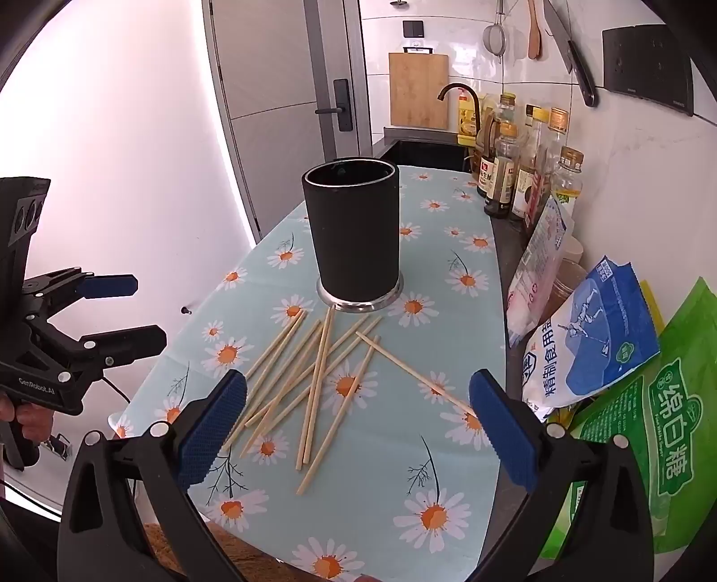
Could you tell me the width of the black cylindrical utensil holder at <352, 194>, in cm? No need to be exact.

10 cm

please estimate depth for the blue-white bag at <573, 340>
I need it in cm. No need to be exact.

18 cm

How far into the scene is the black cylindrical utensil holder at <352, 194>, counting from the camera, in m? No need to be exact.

0.25 m

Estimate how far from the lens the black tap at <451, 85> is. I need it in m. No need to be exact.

0.73 m

